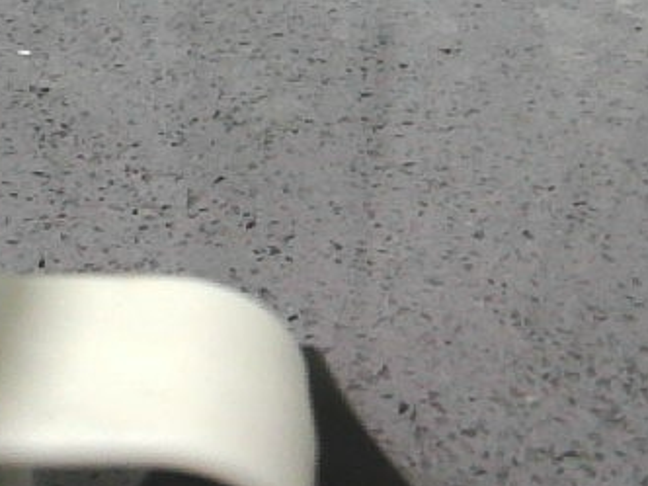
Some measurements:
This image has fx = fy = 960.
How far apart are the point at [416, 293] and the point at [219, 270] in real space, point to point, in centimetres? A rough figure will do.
It's about 4 cm.

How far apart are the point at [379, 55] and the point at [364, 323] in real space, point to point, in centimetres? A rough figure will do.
It's about 11 cm.

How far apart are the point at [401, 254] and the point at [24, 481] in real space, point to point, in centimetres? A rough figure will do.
It's about 13 cm.

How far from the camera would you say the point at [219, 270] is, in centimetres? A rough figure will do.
It's roughly 21 cm from the lens.

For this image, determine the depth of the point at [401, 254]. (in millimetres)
218 mm from the camera.

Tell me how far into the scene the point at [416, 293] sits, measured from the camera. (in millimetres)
It's 209 mm away.

